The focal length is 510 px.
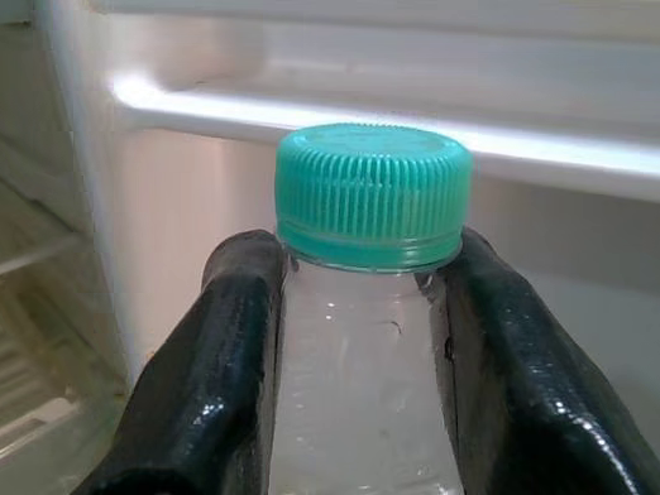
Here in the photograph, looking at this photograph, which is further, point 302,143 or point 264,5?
point 264,5

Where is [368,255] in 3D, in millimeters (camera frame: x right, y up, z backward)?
(6, -1, -75)

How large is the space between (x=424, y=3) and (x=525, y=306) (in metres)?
0.095

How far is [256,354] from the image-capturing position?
62 mm

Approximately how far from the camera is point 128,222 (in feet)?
0.734

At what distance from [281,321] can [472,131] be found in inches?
3.78

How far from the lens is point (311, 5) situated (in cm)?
14.4

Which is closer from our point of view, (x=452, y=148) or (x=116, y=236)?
(x=452, y=148)

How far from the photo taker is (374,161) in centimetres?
6.9

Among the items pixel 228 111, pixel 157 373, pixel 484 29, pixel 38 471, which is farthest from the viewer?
pixel 38 471

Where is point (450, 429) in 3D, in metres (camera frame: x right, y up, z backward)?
(0.021, -0.032, -0.091)

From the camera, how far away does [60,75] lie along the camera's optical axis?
0.182 meters

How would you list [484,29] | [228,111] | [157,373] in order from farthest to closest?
[228,111] > [484,29] > [157,373]

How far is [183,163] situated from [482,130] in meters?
0.141

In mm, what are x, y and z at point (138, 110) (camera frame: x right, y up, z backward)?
(-73, 52, -191)

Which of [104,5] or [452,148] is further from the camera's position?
[104,5]

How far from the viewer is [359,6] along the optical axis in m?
0.139

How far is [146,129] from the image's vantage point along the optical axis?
21.1 cm

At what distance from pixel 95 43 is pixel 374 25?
103 millimetres

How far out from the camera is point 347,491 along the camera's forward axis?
0.103 metres

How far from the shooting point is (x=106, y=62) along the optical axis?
0.180 meters

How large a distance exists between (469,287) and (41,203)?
0.485 metres
